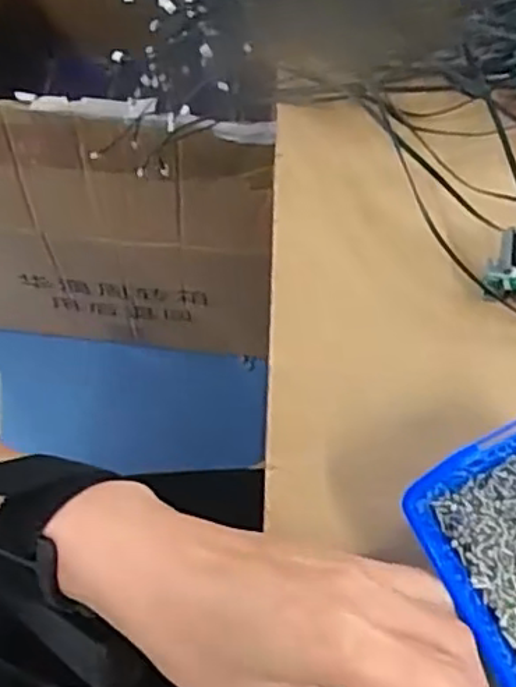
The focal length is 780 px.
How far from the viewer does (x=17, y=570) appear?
280 mm

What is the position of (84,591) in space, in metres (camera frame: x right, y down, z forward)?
(-0.060, 0.085, 0.272)

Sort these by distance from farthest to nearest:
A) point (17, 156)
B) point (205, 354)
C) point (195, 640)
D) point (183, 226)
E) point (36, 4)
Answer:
point (205, 354) → point (36, 4) → point (183, 226) → point (17, 156) → point (195, 640)

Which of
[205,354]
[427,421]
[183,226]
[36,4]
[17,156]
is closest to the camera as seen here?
[427,421]

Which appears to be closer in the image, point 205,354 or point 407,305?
point 407,305

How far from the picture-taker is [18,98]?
25.29 inches

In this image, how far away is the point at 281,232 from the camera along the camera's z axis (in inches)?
14.44

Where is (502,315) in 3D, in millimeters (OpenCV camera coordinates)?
(109, -13, 354)

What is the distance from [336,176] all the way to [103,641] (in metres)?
0.225

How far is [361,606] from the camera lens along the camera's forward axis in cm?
26.0

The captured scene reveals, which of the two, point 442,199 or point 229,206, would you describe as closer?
point 442,199

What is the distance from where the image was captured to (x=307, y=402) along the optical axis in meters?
0.343

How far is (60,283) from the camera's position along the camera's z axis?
930 millimetres

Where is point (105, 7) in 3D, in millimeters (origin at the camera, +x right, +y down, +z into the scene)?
(-194, -428, 956)

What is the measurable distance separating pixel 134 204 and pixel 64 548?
1.699 feet

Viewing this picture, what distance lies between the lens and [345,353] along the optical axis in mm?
348

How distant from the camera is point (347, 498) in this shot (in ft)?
1.062

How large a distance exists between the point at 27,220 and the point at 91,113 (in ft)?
0.634

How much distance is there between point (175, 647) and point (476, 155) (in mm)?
265

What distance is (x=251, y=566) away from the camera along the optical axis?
0.875ft

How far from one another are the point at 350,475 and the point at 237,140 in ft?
1.295

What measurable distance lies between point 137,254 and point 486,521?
1.937 feet

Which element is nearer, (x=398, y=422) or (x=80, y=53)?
(x=398, y=422)
